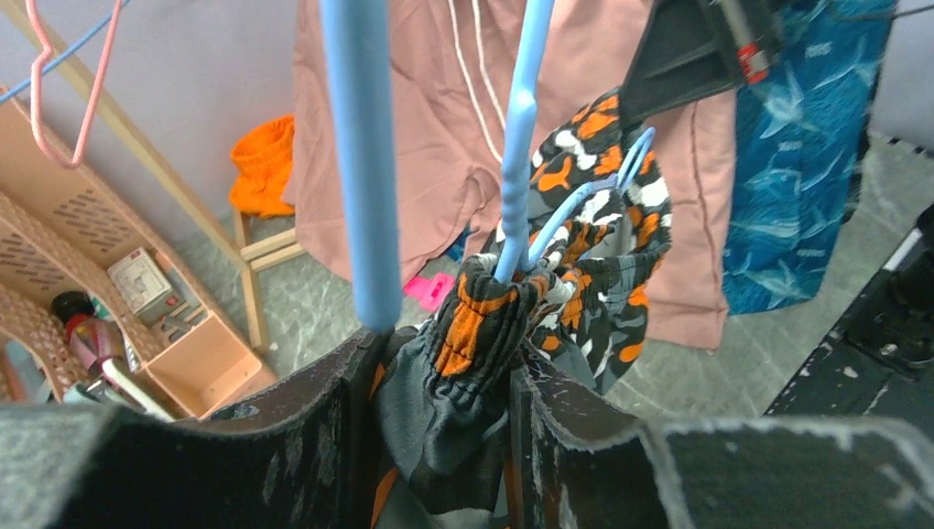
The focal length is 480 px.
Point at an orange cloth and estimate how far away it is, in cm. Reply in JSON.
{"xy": [261, 154], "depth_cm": 66.9}
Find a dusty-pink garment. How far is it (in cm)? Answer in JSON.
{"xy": [445, 162], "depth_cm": 56.3}
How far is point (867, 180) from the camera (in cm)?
60.6
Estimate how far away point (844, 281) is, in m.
0.529
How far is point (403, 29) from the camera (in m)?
0.547
